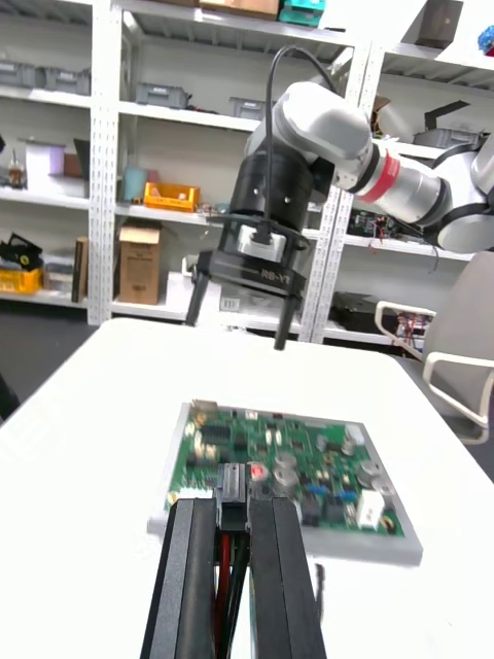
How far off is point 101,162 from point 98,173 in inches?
2.52

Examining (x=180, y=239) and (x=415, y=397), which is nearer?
(x=415, y=397)

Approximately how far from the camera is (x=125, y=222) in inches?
98.00

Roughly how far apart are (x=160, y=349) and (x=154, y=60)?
7.001ft

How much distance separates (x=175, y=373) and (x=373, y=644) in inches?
21.03

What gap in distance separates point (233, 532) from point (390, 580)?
42.8cm

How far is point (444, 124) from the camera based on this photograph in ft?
7.348

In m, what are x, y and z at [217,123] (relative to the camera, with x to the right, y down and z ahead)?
(-0.138, -1.095, 2.143)

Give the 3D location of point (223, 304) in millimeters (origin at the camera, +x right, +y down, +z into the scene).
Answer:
(-126, -152, 2595)

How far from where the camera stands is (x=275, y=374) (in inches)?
33.40

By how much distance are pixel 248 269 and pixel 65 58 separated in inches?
101.74

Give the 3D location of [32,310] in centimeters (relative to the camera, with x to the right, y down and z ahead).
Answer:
(-134.4, -11.2, 255.6)

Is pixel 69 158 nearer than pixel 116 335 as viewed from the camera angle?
No

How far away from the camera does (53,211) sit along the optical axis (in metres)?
2.562

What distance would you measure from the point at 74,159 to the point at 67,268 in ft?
2.132

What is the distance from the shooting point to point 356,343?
2.632 meters

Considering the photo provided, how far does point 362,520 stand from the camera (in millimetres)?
293

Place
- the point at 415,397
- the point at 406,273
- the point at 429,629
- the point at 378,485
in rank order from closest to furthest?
the point at 378,485 < the point at 429,629 < the point at 415,397 < the point at 406,273

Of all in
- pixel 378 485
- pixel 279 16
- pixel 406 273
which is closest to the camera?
pixel 378 485

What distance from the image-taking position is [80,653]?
321 mm

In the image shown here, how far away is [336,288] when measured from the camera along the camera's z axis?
293.1cm

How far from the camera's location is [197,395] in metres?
0.719

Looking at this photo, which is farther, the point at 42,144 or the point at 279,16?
the point at 42,144
